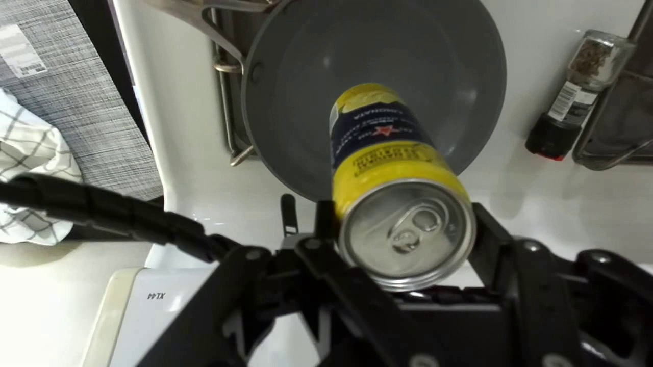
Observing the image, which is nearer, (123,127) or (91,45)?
(91,45)

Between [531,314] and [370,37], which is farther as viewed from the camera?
[370,37]

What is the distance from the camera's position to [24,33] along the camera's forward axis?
47.7cm

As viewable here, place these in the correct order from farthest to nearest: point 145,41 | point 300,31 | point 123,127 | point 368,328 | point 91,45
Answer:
point 123,127, point 91,45, point 145,41, point 300,31, point 368,328

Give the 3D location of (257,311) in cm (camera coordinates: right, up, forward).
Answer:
(-2.2, -3.9, 11.3)

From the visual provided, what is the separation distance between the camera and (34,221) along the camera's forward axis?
0.613m

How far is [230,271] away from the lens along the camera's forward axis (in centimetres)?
10.6

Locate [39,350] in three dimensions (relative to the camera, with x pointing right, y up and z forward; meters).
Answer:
(-0.437, -0.252, 0.566)

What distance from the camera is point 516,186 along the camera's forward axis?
44.5 cm

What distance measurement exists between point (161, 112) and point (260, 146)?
128 millimetres

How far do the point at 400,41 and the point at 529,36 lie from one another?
131 millimetres

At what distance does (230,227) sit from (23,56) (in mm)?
360

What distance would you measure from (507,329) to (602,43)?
0.350m

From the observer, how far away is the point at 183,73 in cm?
34.9

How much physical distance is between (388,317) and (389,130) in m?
0.110

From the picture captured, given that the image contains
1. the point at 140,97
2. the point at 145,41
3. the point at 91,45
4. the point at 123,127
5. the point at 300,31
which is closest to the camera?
the point at 300,31

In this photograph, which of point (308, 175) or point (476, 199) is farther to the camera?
point (476, 199)

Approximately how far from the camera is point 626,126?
1.331ft

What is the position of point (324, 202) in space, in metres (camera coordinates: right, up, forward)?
(-0.002, -0.007, 0.156)

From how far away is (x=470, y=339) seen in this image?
0.280 ft

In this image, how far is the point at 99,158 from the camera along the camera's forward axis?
591mm

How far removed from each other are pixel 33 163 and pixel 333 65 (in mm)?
497

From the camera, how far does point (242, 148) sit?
40.1 cm
